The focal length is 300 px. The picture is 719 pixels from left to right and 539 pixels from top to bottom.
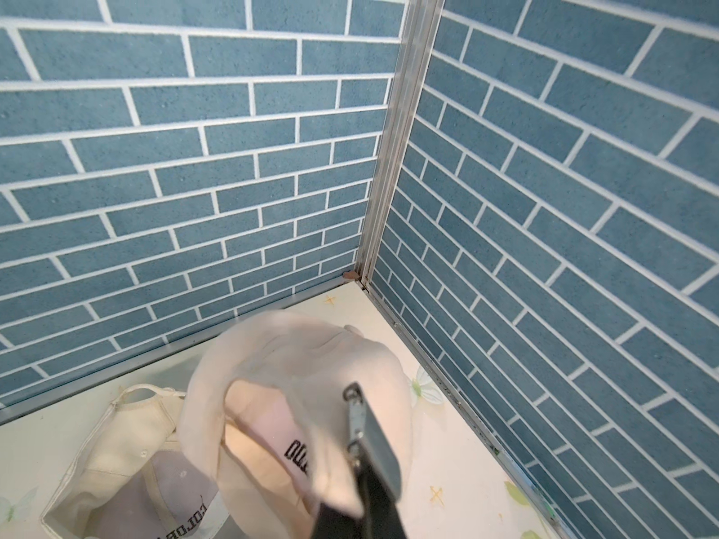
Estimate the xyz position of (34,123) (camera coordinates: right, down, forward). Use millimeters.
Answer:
(-313, -131, 285)

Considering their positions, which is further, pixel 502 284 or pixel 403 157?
pixel 403 157

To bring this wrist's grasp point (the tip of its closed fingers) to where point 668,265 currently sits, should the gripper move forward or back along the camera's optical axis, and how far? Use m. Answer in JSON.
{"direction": "forward", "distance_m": 0.227}

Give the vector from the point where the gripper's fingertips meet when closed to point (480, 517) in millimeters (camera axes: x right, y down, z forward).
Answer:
(184, 294, 356)

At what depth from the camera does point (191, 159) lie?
1.259 ft

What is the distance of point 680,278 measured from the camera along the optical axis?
0.316 meters

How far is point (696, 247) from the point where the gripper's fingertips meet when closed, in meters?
0.394

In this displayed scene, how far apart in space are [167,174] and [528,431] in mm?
661

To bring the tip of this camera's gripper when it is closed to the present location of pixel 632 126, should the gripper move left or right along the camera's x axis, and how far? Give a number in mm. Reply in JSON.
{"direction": "right", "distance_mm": 281}

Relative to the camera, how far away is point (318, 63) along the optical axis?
397 millimetres

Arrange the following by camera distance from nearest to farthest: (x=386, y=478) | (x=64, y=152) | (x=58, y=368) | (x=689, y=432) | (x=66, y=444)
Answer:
(x=386, y=478) < (x=64, y=152) < (x=689, y=432) < (x=66, y=444) < (x=58, y=368)

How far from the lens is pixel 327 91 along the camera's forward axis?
1.400 ft

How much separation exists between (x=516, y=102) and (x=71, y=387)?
774 millimetres

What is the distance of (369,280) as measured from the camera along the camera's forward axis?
0.764 meters

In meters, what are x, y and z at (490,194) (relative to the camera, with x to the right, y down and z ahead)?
(0.200, -0.106, 0.474)

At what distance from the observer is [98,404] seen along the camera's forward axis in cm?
45.5

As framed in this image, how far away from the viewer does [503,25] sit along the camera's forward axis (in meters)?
0.401

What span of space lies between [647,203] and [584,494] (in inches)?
15.96

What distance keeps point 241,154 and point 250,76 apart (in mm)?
90

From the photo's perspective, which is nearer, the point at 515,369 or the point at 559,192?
the point at 559,192

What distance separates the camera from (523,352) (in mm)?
488

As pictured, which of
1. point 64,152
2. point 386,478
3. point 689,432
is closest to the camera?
point 386,478

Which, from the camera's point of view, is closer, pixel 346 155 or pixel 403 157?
pixel 346 155

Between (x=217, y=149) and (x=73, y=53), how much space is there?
147mm

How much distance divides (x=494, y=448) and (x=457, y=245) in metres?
0.359

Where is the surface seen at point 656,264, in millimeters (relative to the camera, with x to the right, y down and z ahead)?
(312, -5, 329)

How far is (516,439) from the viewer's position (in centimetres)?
54.1
